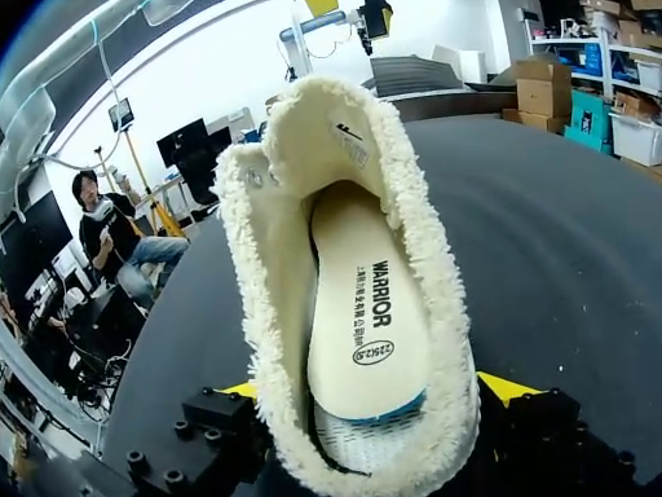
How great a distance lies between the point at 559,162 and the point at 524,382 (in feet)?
1.14

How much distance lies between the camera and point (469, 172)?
0.28 m

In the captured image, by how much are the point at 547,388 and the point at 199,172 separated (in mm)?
2976

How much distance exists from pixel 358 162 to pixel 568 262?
14.8 cm

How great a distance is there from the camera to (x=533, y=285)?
0.12 m

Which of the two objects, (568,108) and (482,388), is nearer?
(482,388)

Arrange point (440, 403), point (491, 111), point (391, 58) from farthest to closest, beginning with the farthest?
point (391, 58), point (491, 111), point (440, 403)

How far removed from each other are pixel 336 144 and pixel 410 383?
0.10m

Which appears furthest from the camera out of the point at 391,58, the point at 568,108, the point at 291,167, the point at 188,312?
the point at 391,58

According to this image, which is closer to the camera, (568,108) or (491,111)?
(568,108)

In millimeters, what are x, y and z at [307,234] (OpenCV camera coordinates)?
(-12, -7, 137)

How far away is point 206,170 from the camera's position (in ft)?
8.36

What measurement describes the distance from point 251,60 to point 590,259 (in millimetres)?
3457

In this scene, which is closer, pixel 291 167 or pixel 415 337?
pixel 415 337

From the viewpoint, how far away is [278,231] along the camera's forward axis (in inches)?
4.37

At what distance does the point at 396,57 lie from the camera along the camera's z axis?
2169 millimetres

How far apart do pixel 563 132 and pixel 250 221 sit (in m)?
2.01

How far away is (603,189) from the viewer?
0.606ft

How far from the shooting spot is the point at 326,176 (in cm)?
13.4

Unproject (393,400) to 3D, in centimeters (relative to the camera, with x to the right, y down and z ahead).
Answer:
(1.7, 4.5, 7.0)

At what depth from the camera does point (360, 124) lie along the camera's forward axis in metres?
0.10

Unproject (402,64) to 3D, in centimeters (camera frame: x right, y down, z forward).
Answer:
(61.3, -185.7, 218.6)

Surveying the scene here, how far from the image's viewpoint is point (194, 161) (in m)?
2.49
